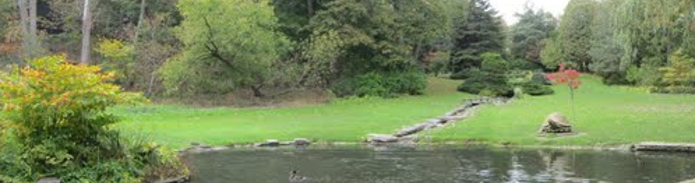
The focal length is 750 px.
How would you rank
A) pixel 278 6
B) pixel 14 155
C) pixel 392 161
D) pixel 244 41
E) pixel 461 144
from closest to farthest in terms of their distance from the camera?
1. pixel 14 155
2. pixel 392 161
3. pixel 461 144
4. pixel 244 41
5. pixel 278 6

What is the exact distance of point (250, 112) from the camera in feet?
90.2

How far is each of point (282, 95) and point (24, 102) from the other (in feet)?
72.8

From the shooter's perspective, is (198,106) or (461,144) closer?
(461,144)

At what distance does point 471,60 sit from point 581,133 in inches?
1183

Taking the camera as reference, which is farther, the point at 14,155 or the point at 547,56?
the point at 547,56

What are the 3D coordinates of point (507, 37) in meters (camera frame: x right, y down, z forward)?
(12.15, -4.26, 60.96)

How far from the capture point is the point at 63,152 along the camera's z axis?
1155 centimetres

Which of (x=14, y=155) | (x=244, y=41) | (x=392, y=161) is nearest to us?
(x=14, y=155)

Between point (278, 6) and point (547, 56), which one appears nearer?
point (278, 6)

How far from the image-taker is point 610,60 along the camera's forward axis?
163 feet

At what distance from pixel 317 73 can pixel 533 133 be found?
1613 centimetres

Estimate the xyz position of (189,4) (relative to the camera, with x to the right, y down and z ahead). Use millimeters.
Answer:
(-6227, -3402, 29038)

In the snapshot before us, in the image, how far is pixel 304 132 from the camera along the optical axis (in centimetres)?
2049

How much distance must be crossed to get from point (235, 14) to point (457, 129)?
38.1 ft

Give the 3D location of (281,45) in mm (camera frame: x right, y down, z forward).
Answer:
(-2993, -2058, 33608)

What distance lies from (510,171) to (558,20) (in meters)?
51.5

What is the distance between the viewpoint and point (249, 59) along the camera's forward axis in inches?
1185

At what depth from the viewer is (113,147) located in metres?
12.1

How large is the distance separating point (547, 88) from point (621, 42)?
1014 inches

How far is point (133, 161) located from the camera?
12.1 m

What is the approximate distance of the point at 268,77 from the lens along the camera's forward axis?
31.7m

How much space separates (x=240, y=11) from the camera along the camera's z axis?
2945cm
